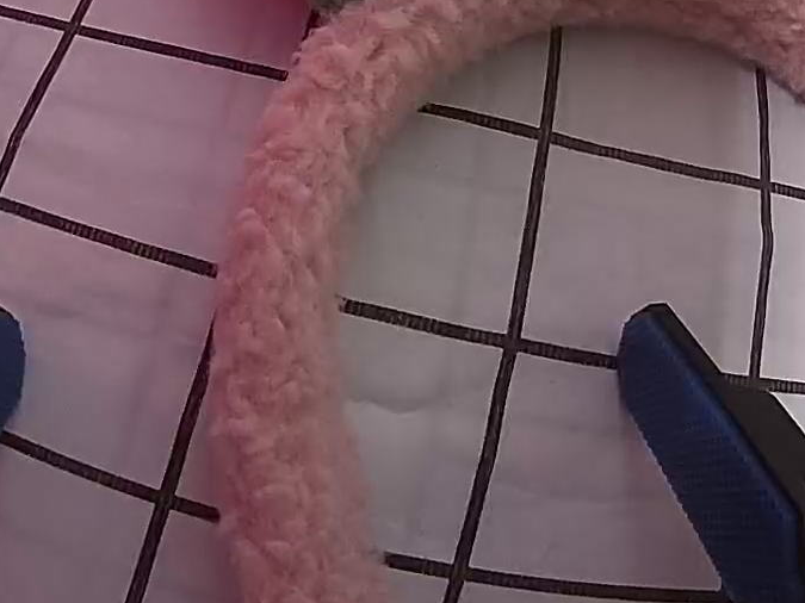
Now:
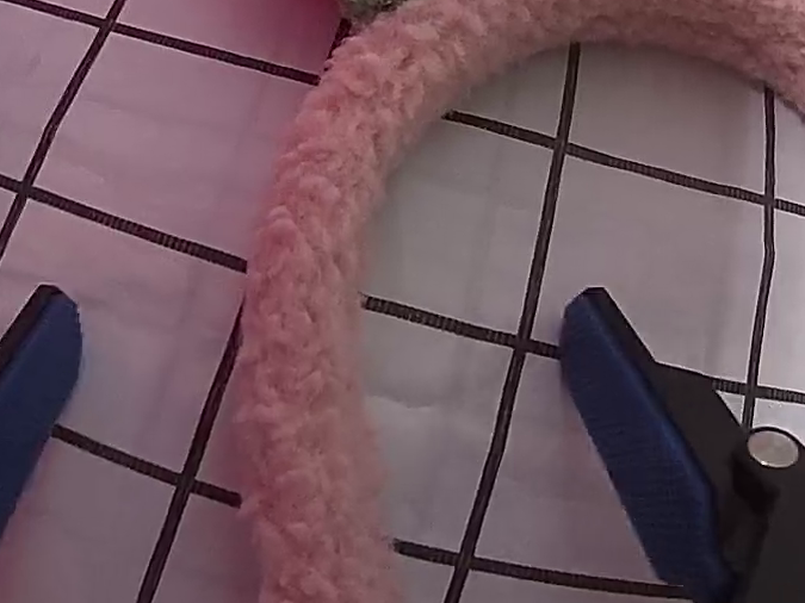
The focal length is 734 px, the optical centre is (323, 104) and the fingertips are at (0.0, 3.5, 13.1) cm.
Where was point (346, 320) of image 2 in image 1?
[322, 325]
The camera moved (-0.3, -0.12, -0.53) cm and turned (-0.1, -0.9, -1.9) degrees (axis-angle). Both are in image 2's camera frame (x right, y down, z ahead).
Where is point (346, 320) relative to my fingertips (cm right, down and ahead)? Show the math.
Same point in image 1: (322, 325)
Lens distortion: small
Without the rotation = (322, 325) rotated by (0.1, 0.9, 1.9) degrees = (326, 324)
Shift in x = 326 - 346 = -20 px
Pixels from centre = 326 - 323 = 3 px
Depth = (focal length * move right - pixels from centre * move ahead) / shift = (734 * (-0.3) - 3 * (-0.53)) / (-20) = (-220.2 - (-1.59)) / (-20) = -218.61 / (-20) = 10.9 cm
Right of the camera = (x - centre x) * depth / focal length = (346 - 323) * 10.9 / 734 = 0.3 cm
Down from the camera = (y - centre y) * depth / focal length = (320 - 104) * 10.9 / 734 = 3.2 cm
From the fingertips = (right, down, depth) - fingertips = (0.3, 3.2, 10.9) - (0.0, 3.5, 13.1) = (0.3, -0.3, -2.2) cm
Between the fingers? yes
